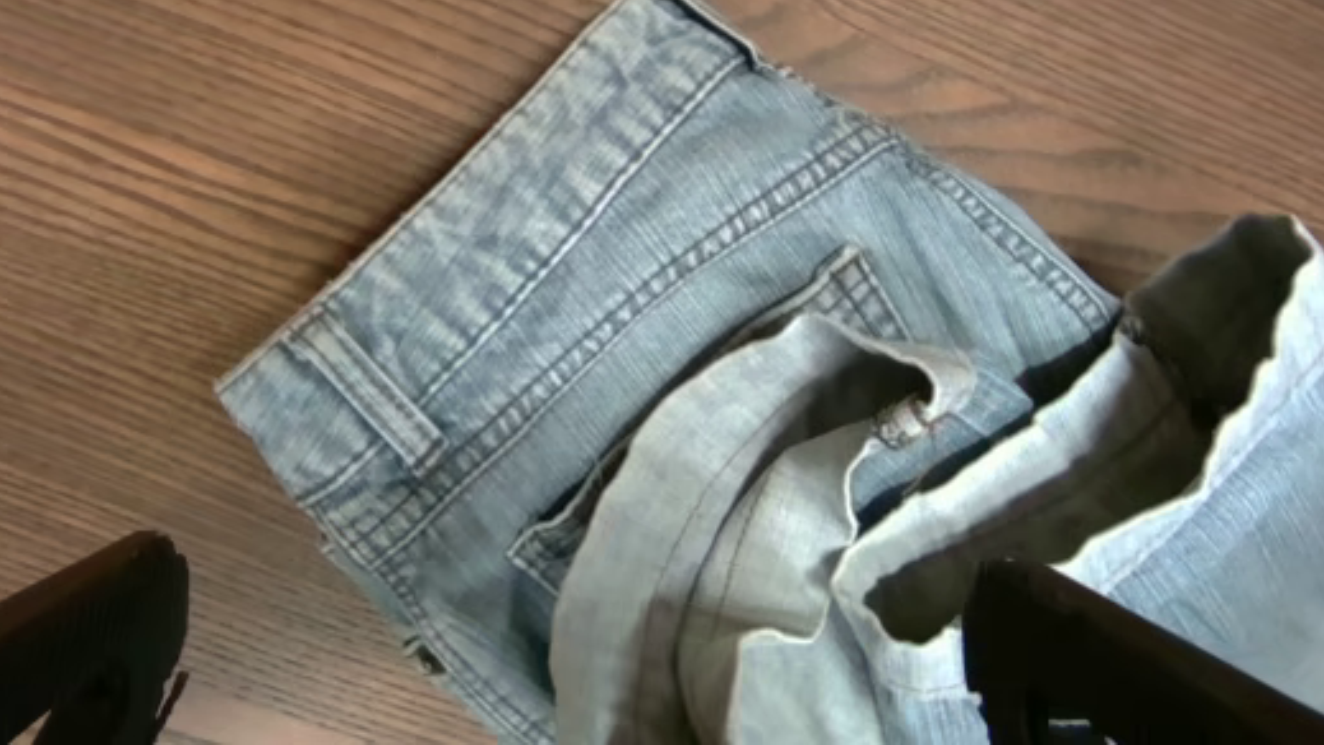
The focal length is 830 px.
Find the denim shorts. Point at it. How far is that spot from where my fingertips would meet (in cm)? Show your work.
Where the fingertips would meet: pixel (573, 582), depth ≈ 9.5 cm
Denim shorts: pixel (684, 207), depth ≈ 22.6 cm
Ahead = object depth - fingertip depth = 22.6 - 9.5 = 13.1 cm
Right of the fingertips ≈ 2.9 cm
Down from the fingertips ≈ -5.6 cm
Distance = √(ahead² + right² + down²) = √(13.1² + 2.9² + (-5.6)²) = 14.5 cm
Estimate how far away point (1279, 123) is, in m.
0.315
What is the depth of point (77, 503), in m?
0.260
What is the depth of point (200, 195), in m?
0.267
